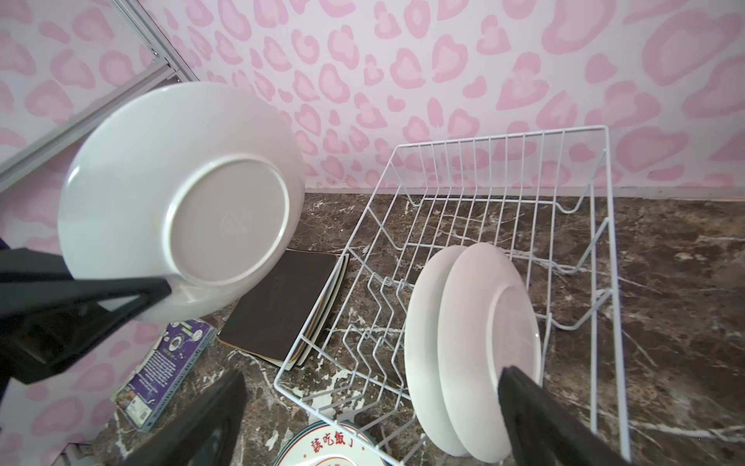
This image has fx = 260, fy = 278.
Say someone nudges the largest white plate seen at (184, 188) straight away from the middle of the picture. Would it slide right or left?
A: right
B: left
B
Of the left or right border of the picture, which does the largest white plate seen at (184, 188) sit nearer to?
A: right
B: left
B
